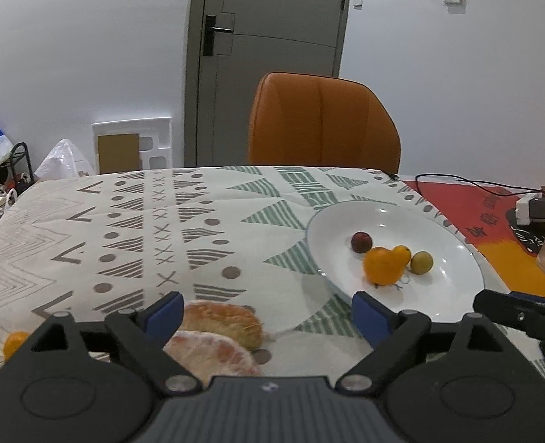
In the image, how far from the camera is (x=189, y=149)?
166.4cm

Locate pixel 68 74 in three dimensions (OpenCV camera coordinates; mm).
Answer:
(-1121, -815, 1210)

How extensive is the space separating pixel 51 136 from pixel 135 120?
553 millimetres

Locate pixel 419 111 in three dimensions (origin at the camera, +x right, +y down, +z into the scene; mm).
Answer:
(625, -468, 1096)

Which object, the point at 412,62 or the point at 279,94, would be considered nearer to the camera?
the point at 279,94

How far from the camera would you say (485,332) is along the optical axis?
72mm

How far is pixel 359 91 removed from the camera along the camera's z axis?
820 mm

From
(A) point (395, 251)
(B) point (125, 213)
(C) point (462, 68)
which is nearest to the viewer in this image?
(A) point (395, 251)

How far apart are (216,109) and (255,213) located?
54.38 inches

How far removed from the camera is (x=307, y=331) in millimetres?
244

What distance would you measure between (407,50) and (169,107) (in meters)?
1.256

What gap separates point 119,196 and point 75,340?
37.8 cm

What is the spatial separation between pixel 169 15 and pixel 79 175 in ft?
3.167

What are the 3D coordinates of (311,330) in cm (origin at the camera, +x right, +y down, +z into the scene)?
(3.4, 9.3, 24.4)

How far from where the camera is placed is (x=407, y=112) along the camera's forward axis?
3.848ft

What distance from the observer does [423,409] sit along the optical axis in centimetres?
4.6

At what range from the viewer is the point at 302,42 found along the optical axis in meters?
1.499

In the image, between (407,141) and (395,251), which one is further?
(407,141)

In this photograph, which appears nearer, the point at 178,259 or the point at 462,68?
the point at 178,259

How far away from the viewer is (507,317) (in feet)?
0.447

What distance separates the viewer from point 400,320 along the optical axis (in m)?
0.098

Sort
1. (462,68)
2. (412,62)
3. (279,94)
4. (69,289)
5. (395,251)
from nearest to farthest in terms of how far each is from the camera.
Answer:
(69,289) < (395,251) < (279,94) < (462,68) < (412,62)

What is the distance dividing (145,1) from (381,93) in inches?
52.10
